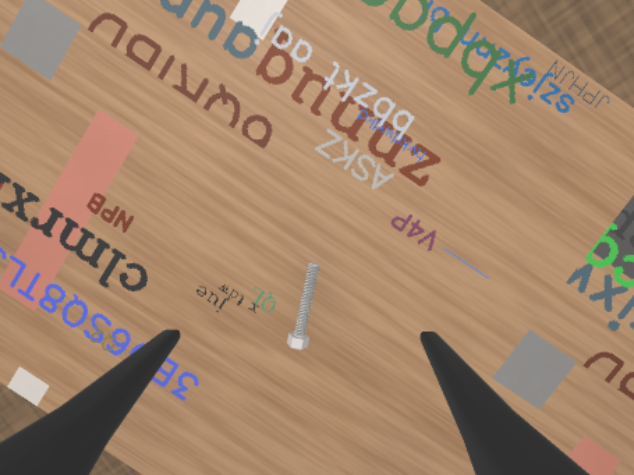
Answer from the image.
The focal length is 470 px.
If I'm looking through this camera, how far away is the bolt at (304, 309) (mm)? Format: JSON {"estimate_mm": 197}
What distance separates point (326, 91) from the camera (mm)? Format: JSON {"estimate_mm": 190}
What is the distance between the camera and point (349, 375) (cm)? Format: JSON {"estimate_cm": 20.5}
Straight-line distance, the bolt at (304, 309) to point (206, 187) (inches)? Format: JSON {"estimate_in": 2.6}
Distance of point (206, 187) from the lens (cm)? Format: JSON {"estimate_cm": 19.9}
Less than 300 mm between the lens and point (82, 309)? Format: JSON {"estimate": true}
